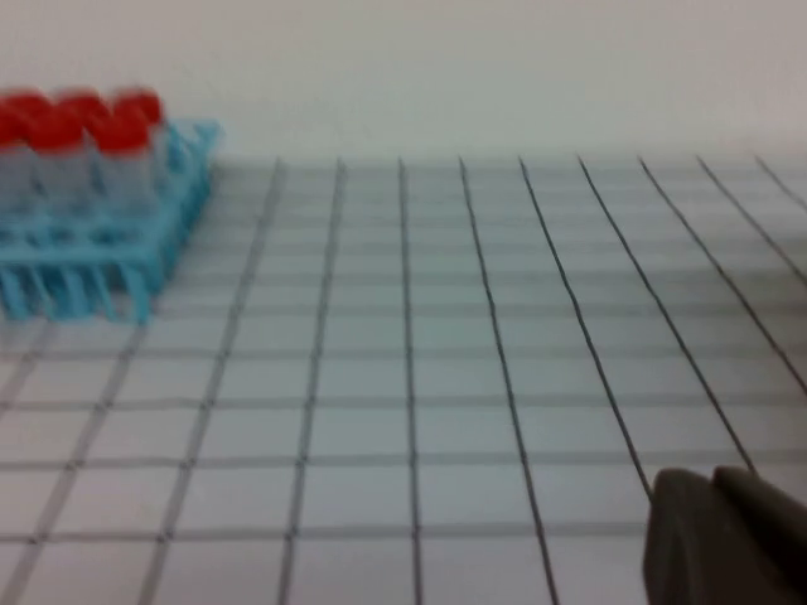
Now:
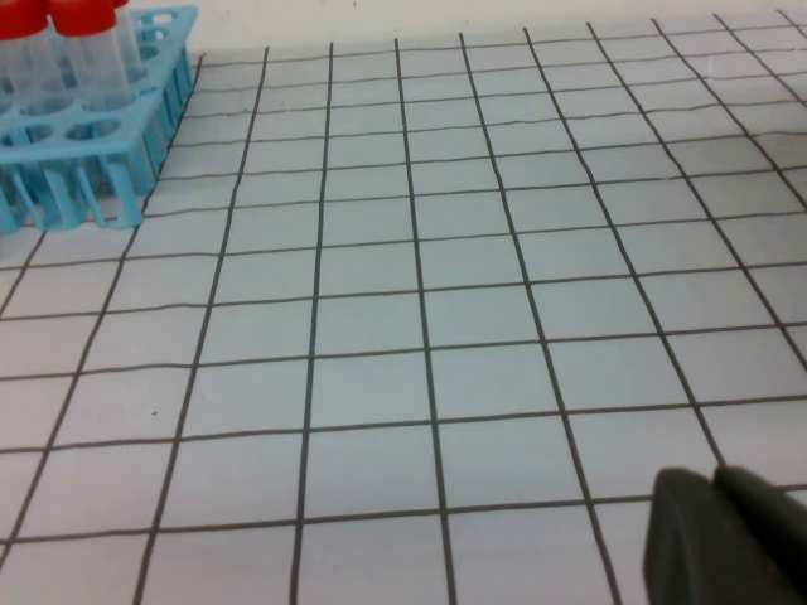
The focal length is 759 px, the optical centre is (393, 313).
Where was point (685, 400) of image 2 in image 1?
hidden
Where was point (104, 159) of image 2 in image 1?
[123, 265]
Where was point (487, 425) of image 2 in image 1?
[465, 540]
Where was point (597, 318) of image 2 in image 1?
[574, 439]
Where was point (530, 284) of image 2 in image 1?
[513, 398]
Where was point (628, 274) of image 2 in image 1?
[606, 398]
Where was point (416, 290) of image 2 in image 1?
[406, 399]
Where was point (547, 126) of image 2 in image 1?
[536, 251]
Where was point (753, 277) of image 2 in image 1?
[720, 407]
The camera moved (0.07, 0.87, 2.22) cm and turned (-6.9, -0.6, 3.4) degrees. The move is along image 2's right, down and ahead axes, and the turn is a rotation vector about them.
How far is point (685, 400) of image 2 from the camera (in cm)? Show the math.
Match in image 1: hidden, so can't triangulate
Depth ≈ 29.7 cm
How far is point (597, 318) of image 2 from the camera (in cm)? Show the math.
Match in image 1: (574, 439)
Lens distortion: small
Corrected for the turn = (574, 439) rotated by (6.9, 0.6, -3.4) degrees = (585, 336)
Parallax in y = 336 - 318 = 18 px
Pixels from centre = 336 - 313 = 23 px
Depth = (focal length · move down - pixels from centre · move ahead) / parallax = (759 · 0.87 - 23 · 2.22) / 18 = (660.33 - 51.06) / 18 = 609.27 / 18 = 33.8 cm
